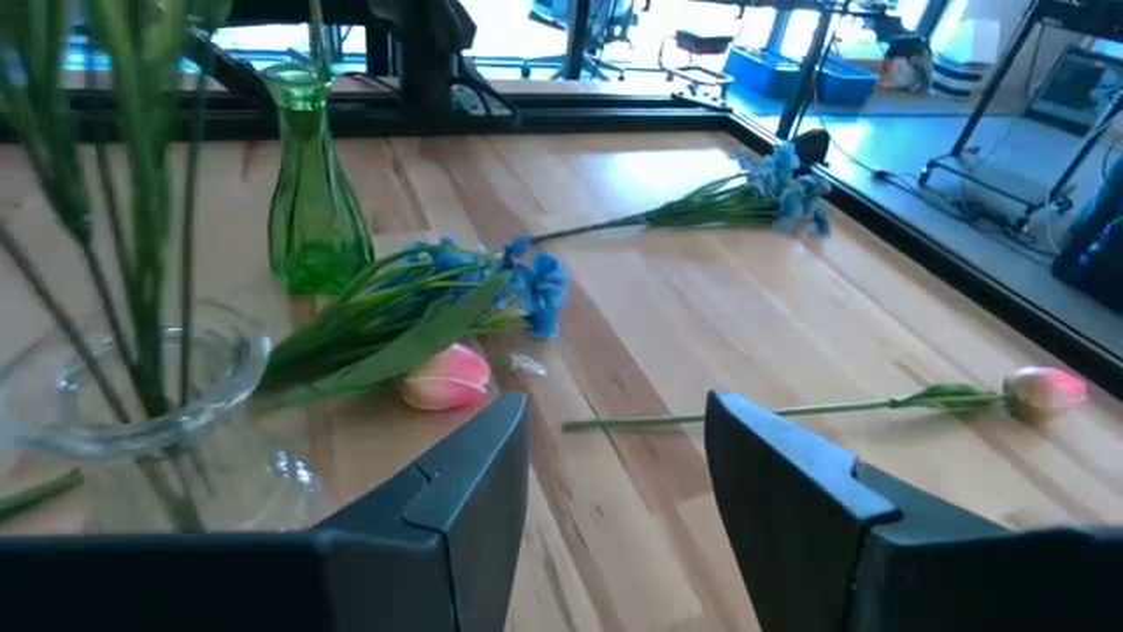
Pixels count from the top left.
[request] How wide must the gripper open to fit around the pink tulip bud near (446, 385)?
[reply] 28 mm
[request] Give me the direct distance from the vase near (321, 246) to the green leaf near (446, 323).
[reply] 127 mm
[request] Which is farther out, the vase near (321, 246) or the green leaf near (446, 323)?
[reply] the vase
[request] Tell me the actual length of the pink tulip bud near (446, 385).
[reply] 44 mm
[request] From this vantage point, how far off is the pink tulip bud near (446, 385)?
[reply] 285 mm
